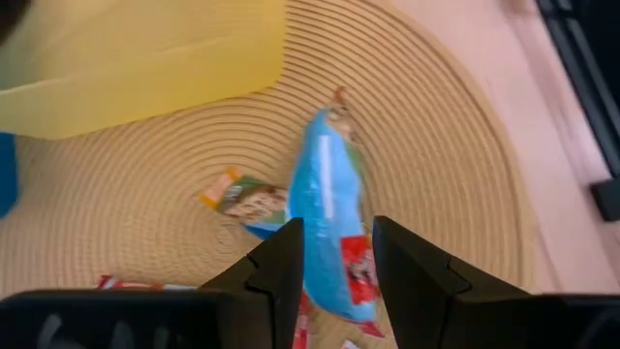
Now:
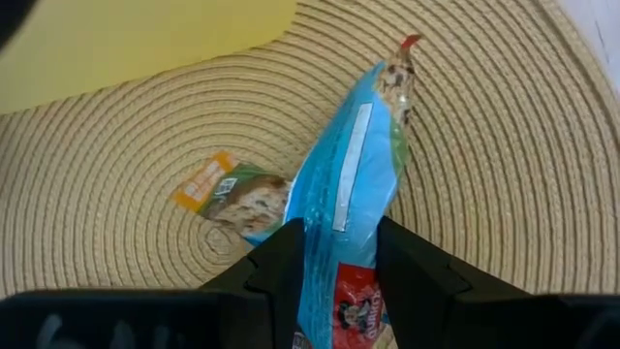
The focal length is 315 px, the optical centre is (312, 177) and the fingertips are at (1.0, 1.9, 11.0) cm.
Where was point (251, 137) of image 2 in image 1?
[250, 156]
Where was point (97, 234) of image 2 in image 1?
[126, 233]
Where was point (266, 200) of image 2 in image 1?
[263, 200]
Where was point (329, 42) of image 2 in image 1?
[307, 88]
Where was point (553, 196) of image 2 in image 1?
[466, 197]
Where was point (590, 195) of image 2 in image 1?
[490, 196]
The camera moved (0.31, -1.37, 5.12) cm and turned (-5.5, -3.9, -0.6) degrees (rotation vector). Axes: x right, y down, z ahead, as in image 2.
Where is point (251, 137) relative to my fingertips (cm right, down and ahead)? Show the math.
In image 1: (250, 156)
Lens distortion: small
Without the rotation = (250, 156) rotated by (5.5, 3.9, 0.6) degrees = (272, 125)
Shift in x = 272 - 251 = 21 px
Pixels from centre = 272 - 312 = -40 px
Depth = (focal length × move right - pixels from centre × move ahead) / shift = (315 × 0.31 - (-40) × 5.12) / 21 = (97.65 - (-204.8)) / 21 = 302.45 / 21 = 14.4 cm
Right of the camera = (x - centre x) × depth / focal length = (251 - 312) × 14.4 / 315 = -2.8 cm
Down from the camera = (y - centre y) × depth / focal length = (137 - 177) × 14.4 / 315 = -1.8 cm
From the fingertips = (right, down, depth) - fingertips = (-2.8, -1.8, 14.4) - (1.0, 1.9, 11.0) = (-3.8, -3.7, 3.4) cm
Between the fingers? no
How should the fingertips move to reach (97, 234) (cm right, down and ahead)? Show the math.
In image 1: (126, 233)
Lens distortion: small
Without the rotation = (126, 233) rotated by (5.5, 3.9, 0.6) degrees = (155, 199)
Shift in x = 155 - 97 = 58 px
Pixels from centre = 155 - 312 = -157 px
Depth = (focal length × move right - pixels from centre × move ahead) / shift = (315 × 0.31 - (-157) × 5.12) / 58 = (97.65 - (-803.84)) / 58 = 901.49 / 58 = 15.5 cm
Right of the camera ≈ -10.7 cm
Down from the camera ≈ 2.8 cm
From the fingertips = (right, down, depth) - fingertips = (-10.7, 2.8, 15.5) - (1.0, 1.9, 11.0) = (-11.7, 0.9, 4.5) cm
Between the fingers? no
